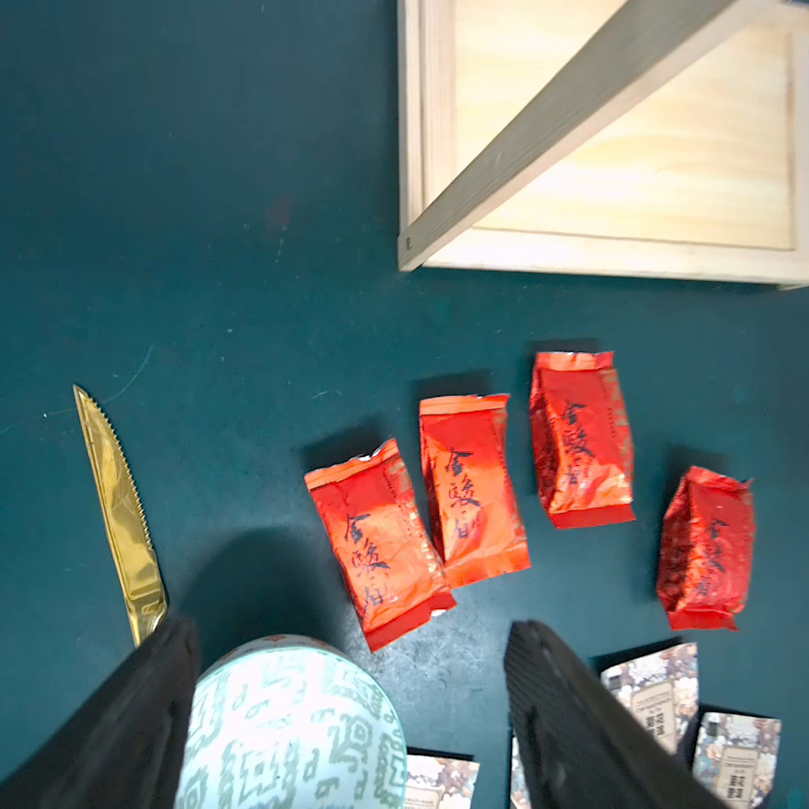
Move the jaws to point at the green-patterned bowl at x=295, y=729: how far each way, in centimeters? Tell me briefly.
Shift 3.1 cm to the left and 17.7 cm down.
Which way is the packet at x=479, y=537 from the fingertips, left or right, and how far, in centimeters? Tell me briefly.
Something like 7.3 cm to the right.
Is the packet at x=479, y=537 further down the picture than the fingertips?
No.
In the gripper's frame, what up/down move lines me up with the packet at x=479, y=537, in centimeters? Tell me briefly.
Move 10.0 cm down.
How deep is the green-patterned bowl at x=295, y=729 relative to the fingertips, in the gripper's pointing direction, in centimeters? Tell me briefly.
The green-patterned bowl at x=295, y=729 is 8.0 cm ahead.
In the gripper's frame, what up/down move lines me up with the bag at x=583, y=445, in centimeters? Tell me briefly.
Go 6.1 cm down.
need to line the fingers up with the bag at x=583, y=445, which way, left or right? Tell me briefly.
Hmm, right.
